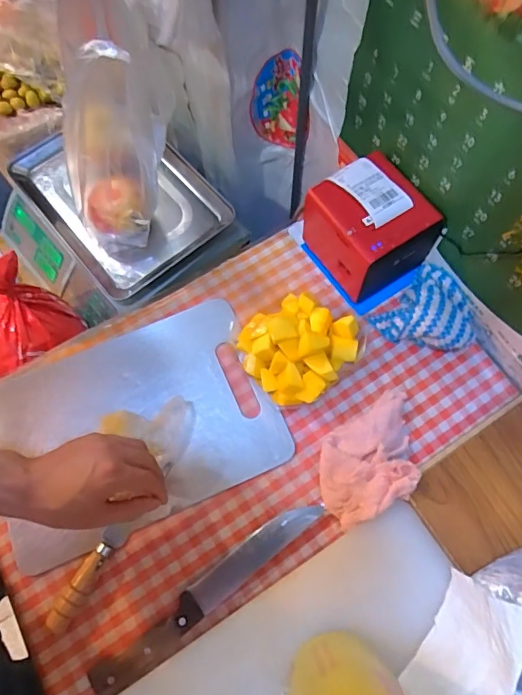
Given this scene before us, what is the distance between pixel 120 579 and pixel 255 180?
2.205ft

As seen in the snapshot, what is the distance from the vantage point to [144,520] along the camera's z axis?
542mm

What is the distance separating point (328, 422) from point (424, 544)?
169mm

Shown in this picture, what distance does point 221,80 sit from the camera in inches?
25.81

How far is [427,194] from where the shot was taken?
1.881 feet

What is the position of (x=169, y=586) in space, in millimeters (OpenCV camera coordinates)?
(-100, 261, 521)

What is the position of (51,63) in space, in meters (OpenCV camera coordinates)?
(-0.541, -0.732, 1.230)

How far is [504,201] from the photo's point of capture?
19.27 inches

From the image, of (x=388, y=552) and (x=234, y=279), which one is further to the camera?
(x=234, y=279)

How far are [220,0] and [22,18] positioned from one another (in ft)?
2.837

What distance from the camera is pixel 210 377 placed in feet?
2.006

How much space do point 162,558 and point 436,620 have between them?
0.962 feet

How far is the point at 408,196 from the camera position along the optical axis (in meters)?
0.567

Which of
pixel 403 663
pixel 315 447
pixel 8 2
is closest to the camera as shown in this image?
pixel 403 663

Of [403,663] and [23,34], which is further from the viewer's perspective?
[23,34]

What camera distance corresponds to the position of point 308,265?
0.660m

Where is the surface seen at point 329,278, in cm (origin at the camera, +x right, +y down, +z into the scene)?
(9.4, -9.5, 65.5)

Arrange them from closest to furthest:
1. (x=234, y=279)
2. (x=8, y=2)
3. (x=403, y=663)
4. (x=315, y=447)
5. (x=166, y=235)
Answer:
(x=403, y=663) < (x=315, y=447) < (x=234, y=279) < (x=166, y=235) < (x=8, y=2)

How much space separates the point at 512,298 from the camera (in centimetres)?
54.3

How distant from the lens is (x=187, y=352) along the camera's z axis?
2.047ft

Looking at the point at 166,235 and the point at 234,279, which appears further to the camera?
the point at 166,235

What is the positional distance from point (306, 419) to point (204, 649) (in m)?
0.268

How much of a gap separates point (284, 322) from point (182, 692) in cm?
40.3
